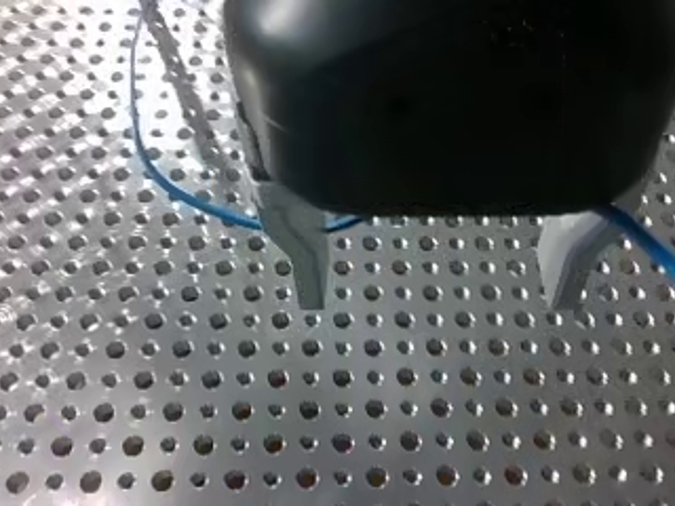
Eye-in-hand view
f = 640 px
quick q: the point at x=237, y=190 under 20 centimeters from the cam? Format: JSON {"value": false}
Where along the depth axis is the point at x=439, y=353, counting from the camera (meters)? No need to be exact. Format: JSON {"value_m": 0.29}
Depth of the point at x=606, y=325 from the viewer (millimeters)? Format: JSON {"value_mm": 291}
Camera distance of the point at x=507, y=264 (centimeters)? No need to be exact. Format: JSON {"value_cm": 31}
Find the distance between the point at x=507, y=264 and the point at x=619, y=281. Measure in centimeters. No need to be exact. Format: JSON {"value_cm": 5}
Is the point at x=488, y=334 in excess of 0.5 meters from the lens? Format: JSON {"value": false}
